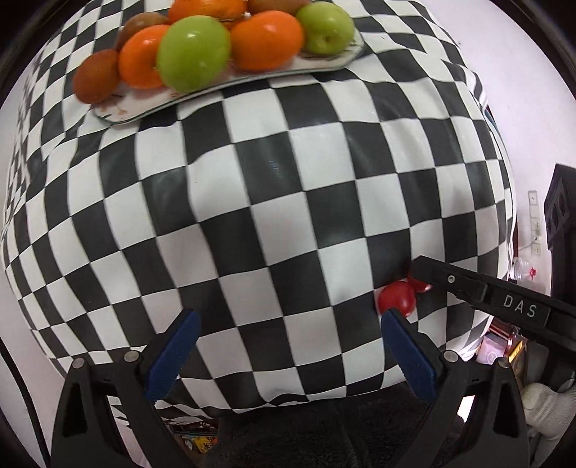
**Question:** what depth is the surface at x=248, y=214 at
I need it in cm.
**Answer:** Maybe 14.3cm.

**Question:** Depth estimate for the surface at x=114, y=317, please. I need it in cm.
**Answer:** 14.2cm.

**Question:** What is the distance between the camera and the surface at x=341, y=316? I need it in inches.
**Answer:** It's about 6.3in away.

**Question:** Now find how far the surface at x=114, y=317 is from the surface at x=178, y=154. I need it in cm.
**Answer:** Estimated: 14.9cm.

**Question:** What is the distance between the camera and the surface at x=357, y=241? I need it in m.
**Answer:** Roughly 0.154m.

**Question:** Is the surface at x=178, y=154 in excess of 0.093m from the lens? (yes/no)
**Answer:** Yes

